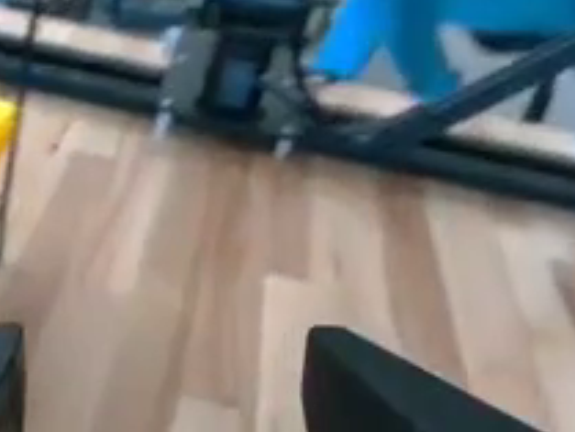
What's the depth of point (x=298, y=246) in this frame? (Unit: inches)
26.6 inches
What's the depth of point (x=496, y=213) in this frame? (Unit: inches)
31.9 inches
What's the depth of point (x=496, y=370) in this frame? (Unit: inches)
24.2 inches
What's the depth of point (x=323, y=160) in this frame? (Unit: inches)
31.8 inches
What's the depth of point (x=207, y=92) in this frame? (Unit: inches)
31.1 inches
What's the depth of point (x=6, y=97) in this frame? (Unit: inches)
30.0 inches
